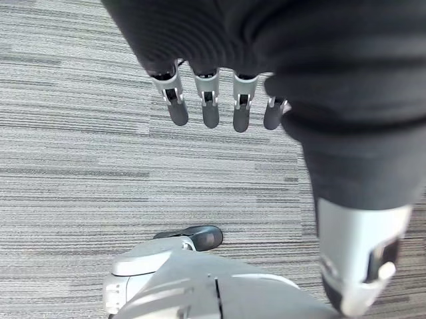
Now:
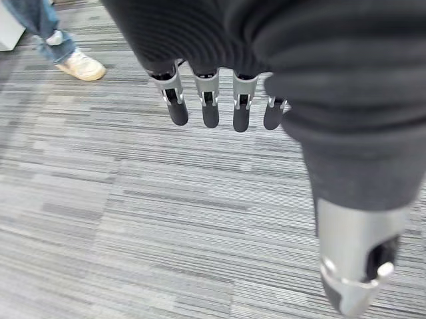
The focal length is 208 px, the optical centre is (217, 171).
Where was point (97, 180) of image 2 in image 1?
out of view
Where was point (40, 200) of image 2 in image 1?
out of view
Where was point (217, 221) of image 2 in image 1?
[110, 191]
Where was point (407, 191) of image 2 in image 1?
on the gripper
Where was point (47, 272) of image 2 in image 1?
out of view
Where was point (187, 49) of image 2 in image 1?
on the gripper
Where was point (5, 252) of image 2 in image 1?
out of view
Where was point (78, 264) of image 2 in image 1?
out of view
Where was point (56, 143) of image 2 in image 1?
out of view
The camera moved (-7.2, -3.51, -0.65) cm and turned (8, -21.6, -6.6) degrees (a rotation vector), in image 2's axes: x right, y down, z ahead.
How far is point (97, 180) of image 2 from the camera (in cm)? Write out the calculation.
Match in image 1: out of view, so can't triangulate
Depth by eye ≈ 74.9 cm
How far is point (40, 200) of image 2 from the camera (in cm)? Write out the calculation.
Match in image 1: out of view, so can't triangulate
Depth by eye ≈ 76.0 cm
